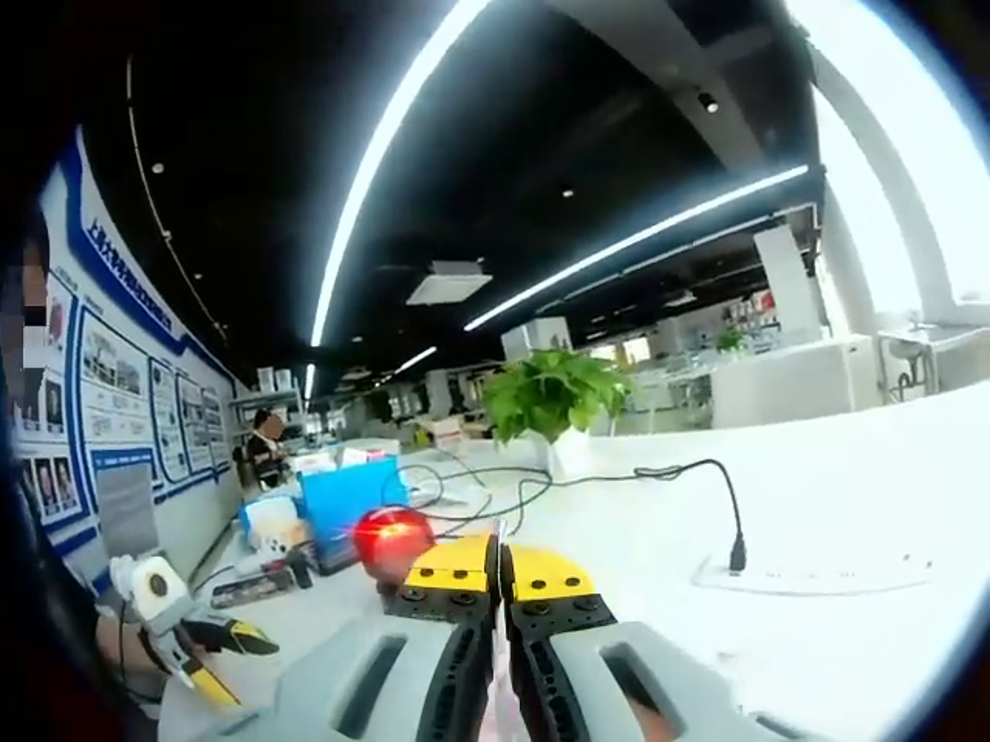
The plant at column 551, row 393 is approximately 18.3 cm in width.
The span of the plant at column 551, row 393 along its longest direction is 29.2 cm.
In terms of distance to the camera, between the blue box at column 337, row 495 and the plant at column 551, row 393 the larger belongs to the plant.
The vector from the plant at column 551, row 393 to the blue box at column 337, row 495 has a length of 49.4 cm.
